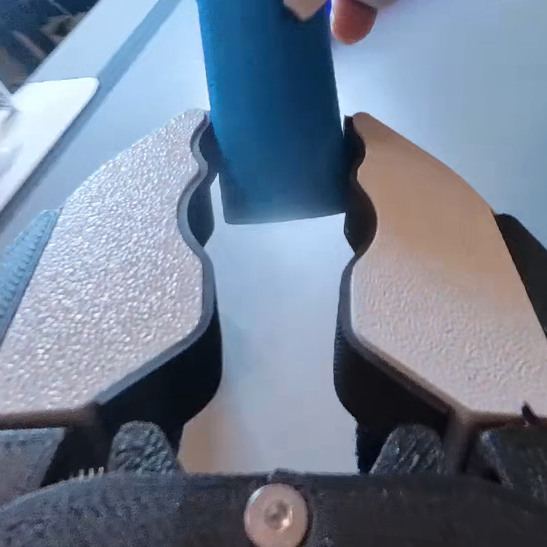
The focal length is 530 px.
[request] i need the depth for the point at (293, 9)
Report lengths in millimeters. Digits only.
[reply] 96
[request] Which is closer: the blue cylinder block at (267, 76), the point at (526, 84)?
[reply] blue cylinder block at (267, 76)
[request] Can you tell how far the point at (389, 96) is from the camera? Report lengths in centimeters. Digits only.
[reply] 26.7
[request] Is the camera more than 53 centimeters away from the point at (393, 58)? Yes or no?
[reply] no
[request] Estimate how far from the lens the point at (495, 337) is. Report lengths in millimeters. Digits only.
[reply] 75
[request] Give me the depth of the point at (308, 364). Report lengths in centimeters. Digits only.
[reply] 21.8
